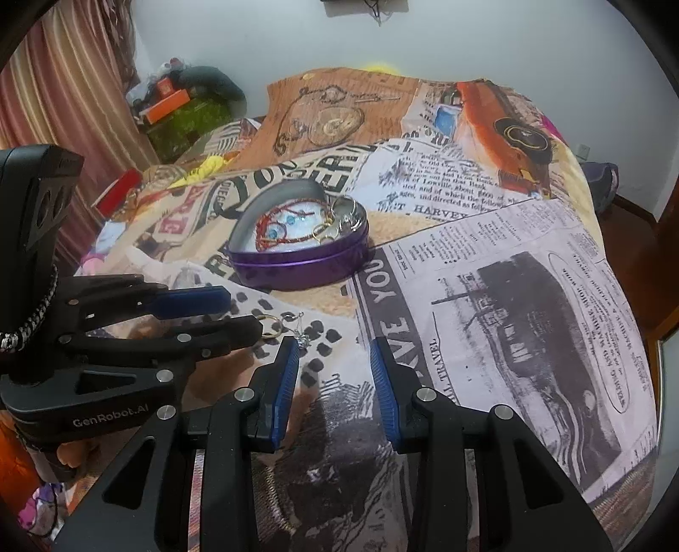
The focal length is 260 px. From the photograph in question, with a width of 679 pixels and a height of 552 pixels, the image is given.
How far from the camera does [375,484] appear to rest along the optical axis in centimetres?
8.6

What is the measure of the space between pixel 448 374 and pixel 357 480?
71 mm

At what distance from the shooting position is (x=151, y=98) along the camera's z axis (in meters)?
1.028

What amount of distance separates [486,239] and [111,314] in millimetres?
264

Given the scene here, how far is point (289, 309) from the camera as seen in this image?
0.174m

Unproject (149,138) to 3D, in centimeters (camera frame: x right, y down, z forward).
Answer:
(-123.1, -96.6, 127.6)

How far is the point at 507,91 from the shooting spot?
430 millimetres

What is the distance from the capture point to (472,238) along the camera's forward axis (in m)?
0.181

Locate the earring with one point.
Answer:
[302, 340]

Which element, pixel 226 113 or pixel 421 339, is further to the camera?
pixel 226 113

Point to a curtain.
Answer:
(64, 85)

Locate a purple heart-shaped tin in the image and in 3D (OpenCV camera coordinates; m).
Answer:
(297,268), at (-0.021, -0.008, 0.169)

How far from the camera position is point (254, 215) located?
203 millimetres

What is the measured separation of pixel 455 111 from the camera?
1.552 ft

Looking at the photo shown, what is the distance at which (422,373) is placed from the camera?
0.416ft

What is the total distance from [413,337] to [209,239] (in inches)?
7.59

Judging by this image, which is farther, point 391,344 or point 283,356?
point 391,344

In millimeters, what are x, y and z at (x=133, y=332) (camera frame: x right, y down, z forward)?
(-159, 42, 165)

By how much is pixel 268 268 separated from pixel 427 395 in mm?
127

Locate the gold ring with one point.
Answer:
(272,327)

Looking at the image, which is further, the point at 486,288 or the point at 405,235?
the point at 405,235
